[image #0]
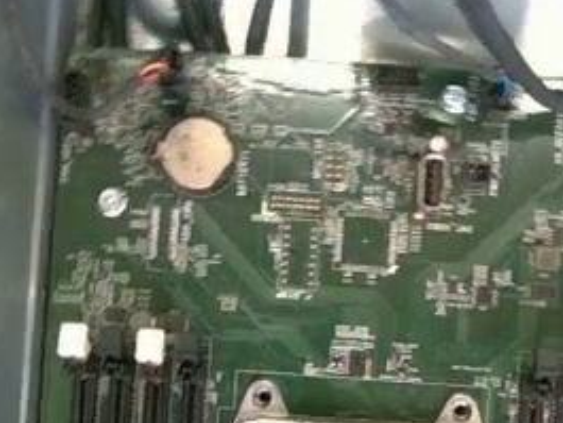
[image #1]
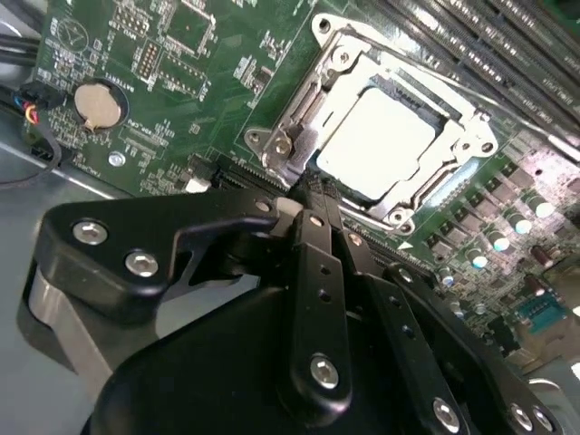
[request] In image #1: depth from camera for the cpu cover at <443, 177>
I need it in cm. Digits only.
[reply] 17
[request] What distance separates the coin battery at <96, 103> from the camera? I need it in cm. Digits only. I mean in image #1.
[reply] 16
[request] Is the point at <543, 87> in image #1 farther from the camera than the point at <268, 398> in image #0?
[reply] nope
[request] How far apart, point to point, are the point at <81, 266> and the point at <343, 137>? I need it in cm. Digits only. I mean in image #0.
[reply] 8
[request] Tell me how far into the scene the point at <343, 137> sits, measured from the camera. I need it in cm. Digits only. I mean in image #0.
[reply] 24
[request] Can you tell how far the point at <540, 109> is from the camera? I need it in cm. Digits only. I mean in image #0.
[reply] 24
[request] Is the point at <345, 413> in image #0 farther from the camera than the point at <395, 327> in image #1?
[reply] yep
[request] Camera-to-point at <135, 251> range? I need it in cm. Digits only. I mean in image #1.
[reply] 7
